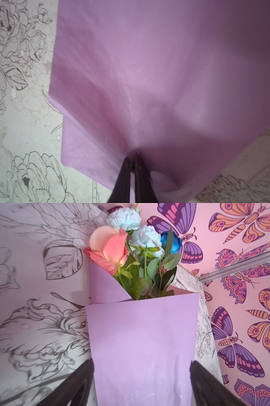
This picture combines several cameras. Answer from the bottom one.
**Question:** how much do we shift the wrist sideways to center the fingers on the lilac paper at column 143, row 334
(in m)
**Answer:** 0.006 metres to the right.

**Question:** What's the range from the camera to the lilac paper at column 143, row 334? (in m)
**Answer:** 0.181 metres.

